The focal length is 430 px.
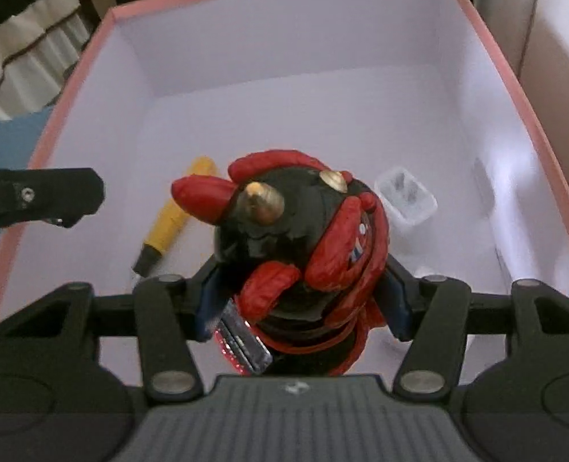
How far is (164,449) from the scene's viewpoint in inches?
1.88

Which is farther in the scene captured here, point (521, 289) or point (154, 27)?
point (154, 27)

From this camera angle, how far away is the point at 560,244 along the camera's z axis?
0.569 ft

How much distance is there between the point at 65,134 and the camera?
27.3 centimetres

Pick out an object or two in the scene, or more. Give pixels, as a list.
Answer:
- yellow-handled screwdriver [178, 218]

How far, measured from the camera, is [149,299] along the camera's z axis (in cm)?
8.9

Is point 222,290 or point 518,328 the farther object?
point 222,290

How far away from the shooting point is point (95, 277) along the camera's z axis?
308mm

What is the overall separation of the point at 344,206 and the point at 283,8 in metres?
0.30

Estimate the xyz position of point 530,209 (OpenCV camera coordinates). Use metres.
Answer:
(0.139, -0.007, 0.213)

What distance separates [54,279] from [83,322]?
21.7cm

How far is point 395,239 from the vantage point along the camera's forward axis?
0.30 meters

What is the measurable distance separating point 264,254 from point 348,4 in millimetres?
311

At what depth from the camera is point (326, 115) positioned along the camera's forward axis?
374 millimetres

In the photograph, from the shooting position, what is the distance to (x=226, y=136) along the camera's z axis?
0.38 meters

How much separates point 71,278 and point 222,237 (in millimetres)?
214

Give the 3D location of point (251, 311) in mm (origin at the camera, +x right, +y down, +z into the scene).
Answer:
(-8, 20, 102)

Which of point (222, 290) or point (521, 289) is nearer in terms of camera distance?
point (521, 289)
